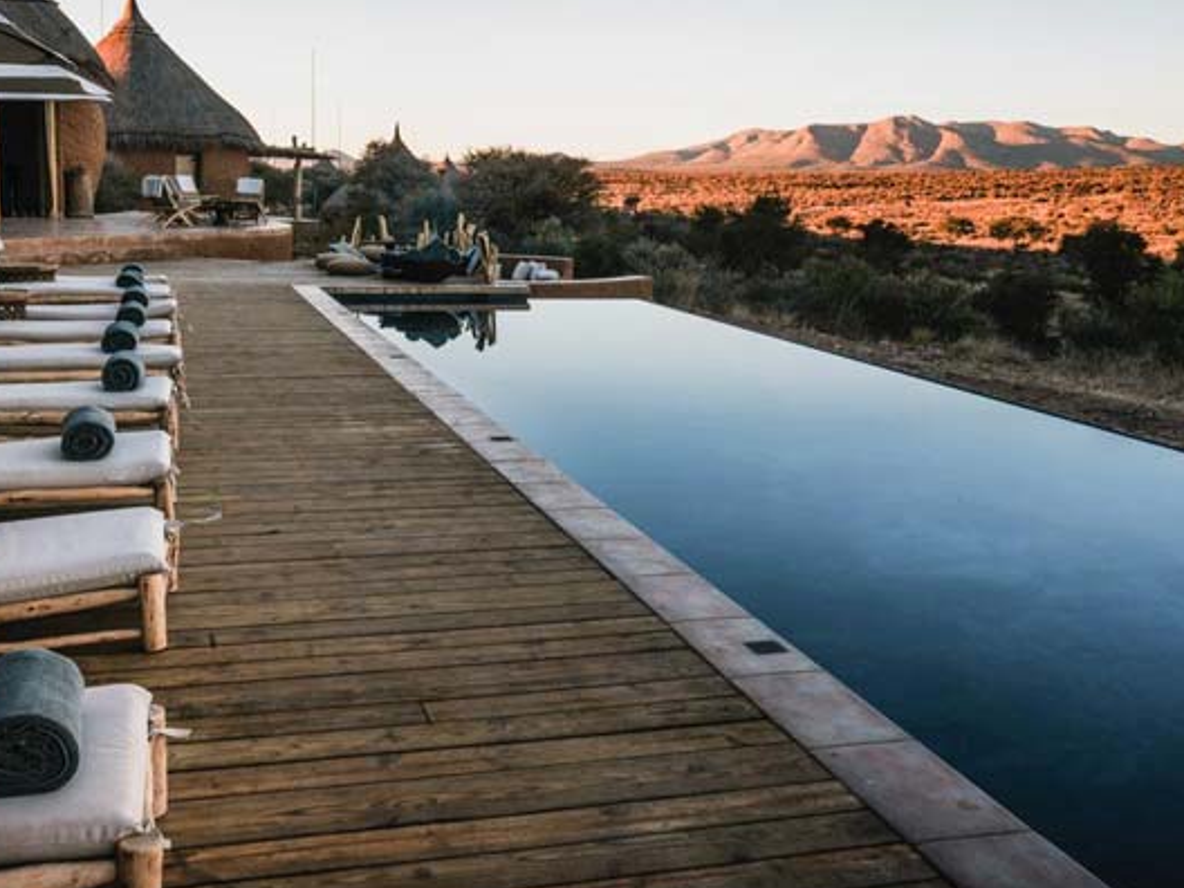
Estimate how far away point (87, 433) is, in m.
4.21
